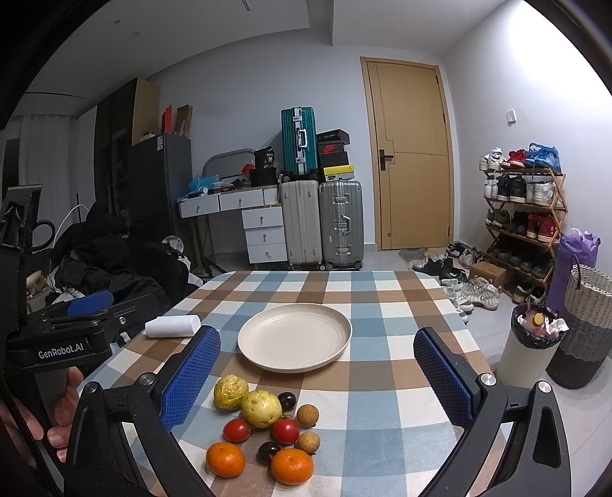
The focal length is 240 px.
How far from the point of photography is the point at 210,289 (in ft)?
2.13

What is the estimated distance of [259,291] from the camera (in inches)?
24.58

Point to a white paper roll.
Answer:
(173, 326)

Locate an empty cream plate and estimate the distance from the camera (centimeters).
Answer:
[294, 337], 40.9 centimeters

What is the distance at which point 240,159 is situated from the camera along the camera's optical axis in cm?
215.8

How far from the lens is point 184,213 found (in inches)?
73.24

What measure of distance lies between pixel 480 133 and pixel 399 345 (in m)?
2.27

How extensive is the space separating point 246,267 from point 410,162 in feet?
6.46

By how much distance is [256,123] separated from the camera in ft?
6.73

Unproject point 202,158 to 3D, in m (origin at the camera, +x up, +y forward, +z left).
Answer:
(1.176, 2.176, 1.256)

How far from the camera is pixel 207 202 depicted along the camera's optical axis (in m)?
1.83

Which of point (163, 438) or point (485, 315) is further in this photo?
point (485, 315)

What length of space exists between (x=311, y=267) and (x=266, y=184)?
2.655ft

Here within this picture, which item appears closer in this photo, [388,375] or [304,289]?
[388,375]

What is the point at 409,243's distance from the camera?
240.8cm

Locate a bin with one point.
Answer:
(533, 340)

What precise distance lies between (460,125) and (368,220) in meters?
1.52

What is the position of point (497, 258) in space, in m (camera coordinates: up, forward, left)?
(0.049, 1.294, -1.261)

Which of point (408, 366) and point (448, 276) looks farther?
point (448, 276)

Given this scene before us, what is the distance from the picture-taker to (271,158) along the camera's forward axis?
5.888ft
